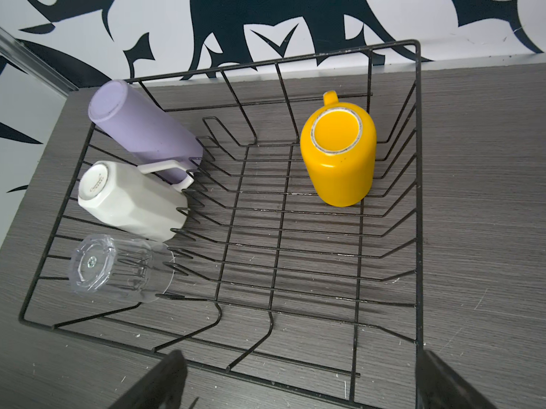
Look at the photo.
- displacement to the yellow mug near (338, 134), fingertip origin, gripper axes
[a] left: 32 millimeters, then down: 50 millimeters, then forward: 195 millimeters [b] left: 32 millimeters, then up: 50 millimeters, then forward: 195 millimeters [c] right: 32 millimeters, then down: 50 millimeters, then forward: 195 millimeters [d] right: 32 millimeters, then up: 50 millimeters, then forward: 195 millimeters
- [d] right: 32 millimeters, then up: 50 millimeters, then forward: 195 millimeters
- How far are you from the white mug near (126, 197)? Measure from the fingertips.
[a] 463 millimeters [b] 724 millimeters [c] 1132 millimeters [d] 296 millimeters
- [d] 296 millimeters
